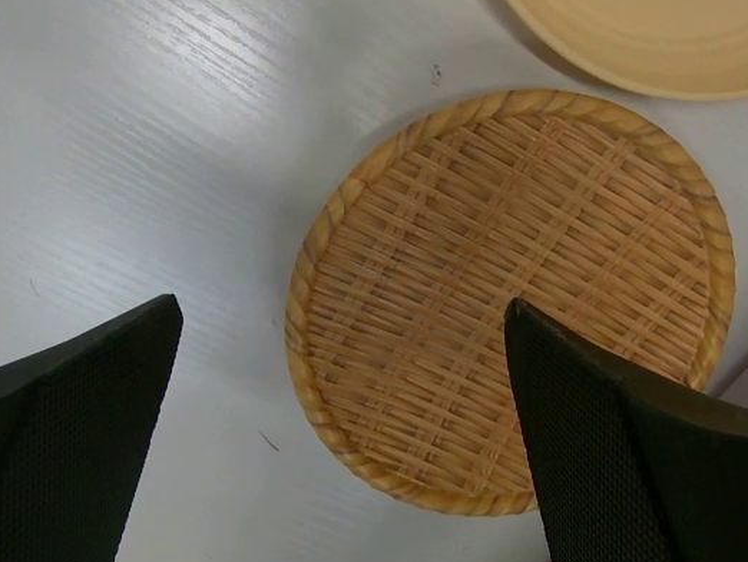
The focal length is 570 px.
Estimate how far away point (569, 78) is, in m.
0.213
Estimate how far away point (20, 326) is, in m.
0.222
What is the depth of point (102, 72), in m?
0.199
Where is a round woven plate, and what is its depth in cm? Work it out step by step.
Location: (553, 198)
Edge pixels: (314, 426), (691, 160)
Size in pixels = sqrt((691 - 314)^2 + (426 - 160)^2) = 461 px
True size: about 17.4 cm
Depth = focal length * true size / size in pixels = 570 * 17.4 / 461 = 21.5 cm
